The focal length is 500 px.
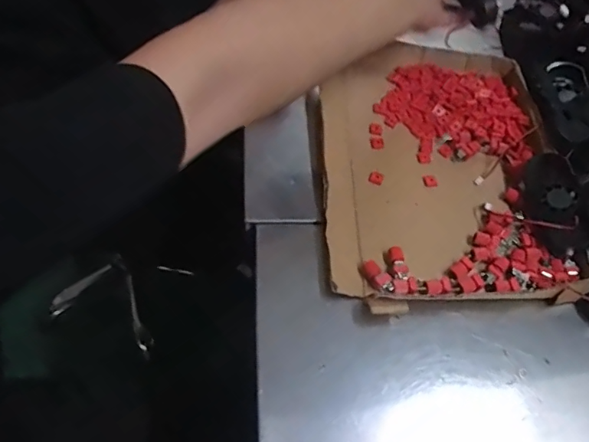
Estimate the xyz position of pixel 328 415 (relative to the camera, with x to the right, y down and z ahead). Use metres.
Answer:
(0.029, 0.160, 0.406)

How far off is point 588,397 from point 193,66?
0.429 metres

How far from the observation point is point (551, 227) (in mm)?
483

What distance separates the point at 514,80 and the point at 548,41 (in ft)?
0.488

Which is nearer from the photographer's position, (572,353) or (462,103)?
(572,353)

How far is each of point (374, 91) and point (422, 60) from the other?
0.089 m

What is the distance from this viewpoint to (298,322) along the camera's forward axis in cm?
44.1

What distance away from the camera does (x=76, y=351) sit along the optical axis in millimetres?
1274

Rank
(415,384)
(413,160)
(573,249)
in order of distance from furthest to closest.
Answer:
(413,160), (573,249), (415,384)

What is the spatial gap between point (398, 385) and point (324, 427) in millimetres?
73

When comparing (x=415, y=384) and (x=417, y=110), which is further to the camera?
(x=417, y=110)

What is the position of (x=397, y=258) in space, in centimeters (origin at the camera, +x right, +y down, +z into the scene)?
(9.9, 3.6, 46.7)

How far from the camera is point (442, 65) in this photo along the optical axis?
0.619m

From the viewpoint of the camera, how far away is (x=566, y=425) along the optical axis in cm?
40.8

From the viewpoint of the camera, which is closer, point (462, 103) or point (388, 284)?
point (388, 284)

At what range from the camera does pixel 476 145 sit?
55.7 centimetres

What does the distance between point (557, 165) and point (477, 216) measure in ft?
0.341

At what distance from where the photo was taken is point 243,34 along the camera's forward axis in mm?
369

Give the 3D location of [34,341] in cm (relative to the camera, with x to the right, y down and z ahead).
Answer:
(-61.5, 28.6, 121.9)

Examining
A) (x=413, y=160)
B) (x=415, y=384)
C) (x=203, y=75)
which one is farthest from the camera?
(x=413, y=160)

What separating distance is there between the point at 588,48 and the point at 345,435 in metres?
0.587

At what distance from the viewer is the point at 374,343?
438 mm

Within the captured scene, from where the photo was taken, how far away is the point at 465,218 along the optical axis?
1.671 feet
